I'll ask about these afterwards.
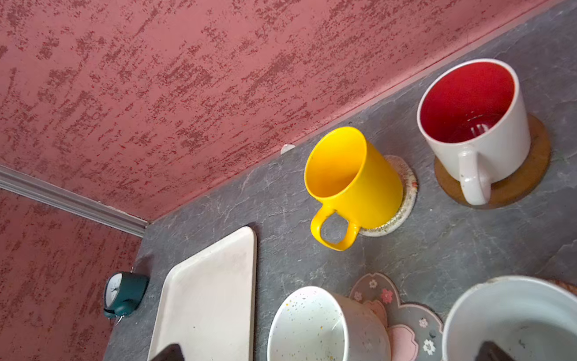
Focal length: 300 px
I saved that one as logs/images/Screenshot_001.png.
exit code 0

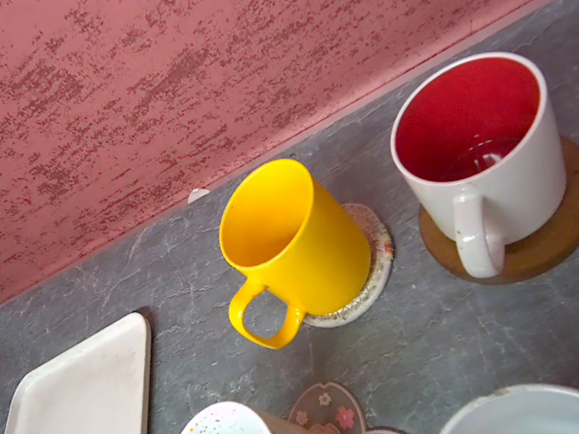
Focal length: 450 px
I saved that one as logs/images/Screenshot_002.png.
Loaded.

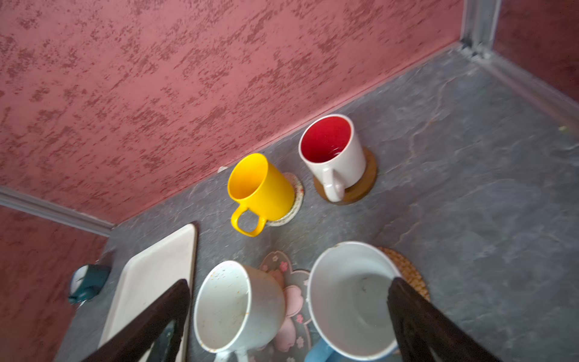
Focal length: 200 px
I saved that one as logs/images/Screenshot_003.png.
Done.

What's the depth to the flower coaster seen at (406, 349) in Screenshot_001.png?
The distance between the camera and the flower coaster seen at (406, 349) in Screenshot_001.png comes out to 27.4 centimeters.
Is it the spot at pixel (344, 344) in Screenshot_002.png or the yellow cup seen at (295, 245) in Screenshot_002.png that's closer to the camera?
Of the spot at pixel (344, 344) in Screenshot_002.png and the yellow cup seen at (295, 245) in Screenshot_002.png, the camera is closer to the yellow cup seen at (295, 245) in Screenshot_002.png.
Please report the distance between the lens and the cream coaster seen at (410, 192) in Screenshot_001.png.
The camera sees the cream coaster seen at (410, 192) in Screenshot_001.png at a depth of 34.1 centimeters.
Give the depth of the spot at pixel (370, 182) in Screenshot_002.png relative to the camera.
From where the picture was taken, the spot at pixel (370, 182) in Screenshot_002.png is about 41.3 centimeters away.
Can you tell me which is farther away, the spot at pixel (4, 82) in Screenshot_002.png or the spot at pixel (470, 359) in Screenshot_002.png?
Of the spot at pixel (4, 82) in Screenshot_002.png and the spot at pixel (470, 359) in Screenshot_002.png, the one farther from the camera is the spot at pixel (4, 82) in Screenshot_002.png.
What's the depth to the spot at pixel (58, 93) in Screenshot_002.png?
The estimated depth of the spot at pixel (58, 93) in Screenshot_002.png from the camera is 47.0 centimeters.
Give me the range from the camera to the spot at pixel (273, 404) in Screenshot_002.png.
The camera depth at the spot at pixel (273, 404) in Screenshot_002.png is 35.7 centimeters.
